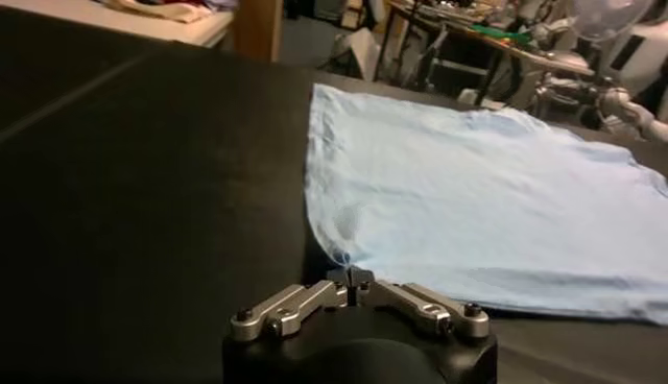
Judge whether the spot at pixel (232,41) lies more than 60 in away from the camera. No.
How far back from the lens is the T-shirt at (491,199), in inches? Roughly 14.8 in from the viewpoint.
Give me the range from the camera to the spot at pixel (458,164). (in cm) That's 44.1 cm.
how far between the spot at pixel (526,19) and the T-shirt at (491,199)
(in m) 2.734 m
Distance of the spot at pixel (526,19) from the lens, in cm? About 246.8 cm from the camera.
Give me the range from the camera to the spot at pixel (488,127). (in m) 0.565 m.
